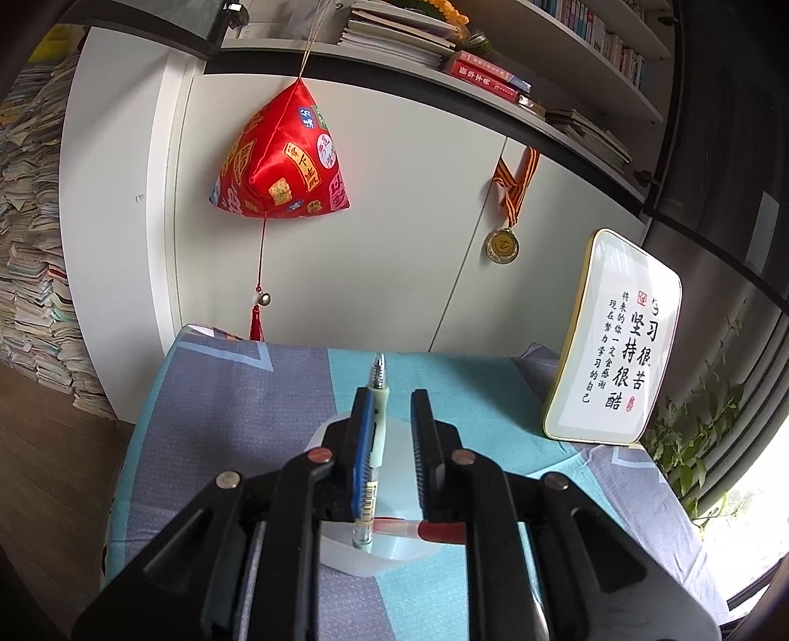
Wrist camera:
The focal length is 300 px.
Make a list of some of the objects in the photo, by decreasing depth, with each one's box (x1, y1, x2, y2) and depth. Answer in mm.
paper stack: [546, 110, 633, 175]; 562 mm
gold medal: [485, 229, 519, 264]; 523 mm
red book: [444, 59, 518, 103]; 355 mm
framed calligraphy sign: [543, 229, 681, 445]; 281 mm

